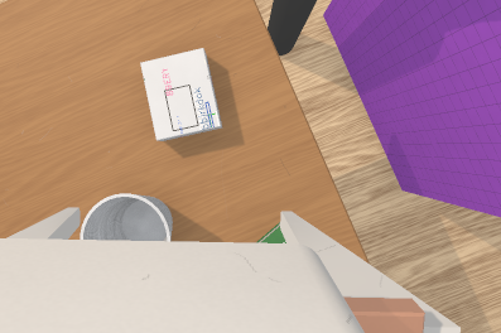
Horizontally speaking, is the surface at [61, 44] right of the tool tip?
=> no
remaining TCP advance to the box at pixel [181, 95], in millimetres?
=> 278 mm
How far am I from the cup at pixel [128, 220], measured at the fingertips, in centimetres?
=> 32.1 cm
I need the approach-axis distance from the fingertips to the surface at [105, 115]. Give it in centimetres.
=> 31.9 cm
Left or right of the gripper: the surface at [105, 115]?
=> left
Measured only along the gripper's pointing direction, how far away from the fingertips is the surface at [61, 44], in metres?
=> 0.338 m
